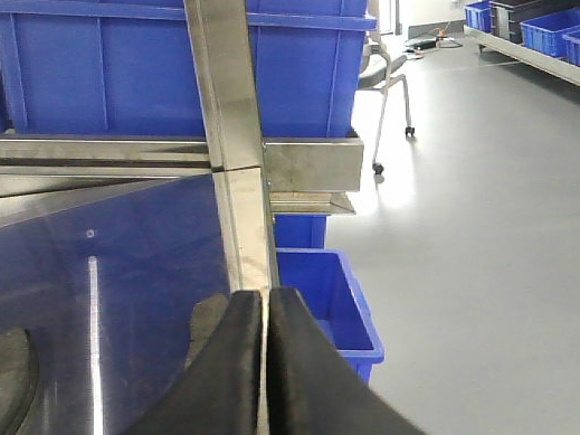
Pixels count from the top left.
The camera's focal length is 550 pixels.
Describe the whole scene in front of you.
I see an indoor space with a smooth grey floor and a metal frame holding large blue panels or containers on the left. A blue plastic bin sits on the floor near the middle, and more blue bins rest on a surface at the upper right. Dark gripper parts reach in from the bottom of the view.
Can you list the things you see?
I see blue bins, a metal frame, a chair-like object with metal legs, a dark glossy surface, a grey floor and dark gripper parts.
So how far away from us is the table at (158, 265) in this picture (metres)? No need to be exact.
0.5m
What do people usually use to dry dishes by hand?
A dish towel.
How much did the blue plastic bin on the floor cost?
I can't tell what the bin cost from a photo.
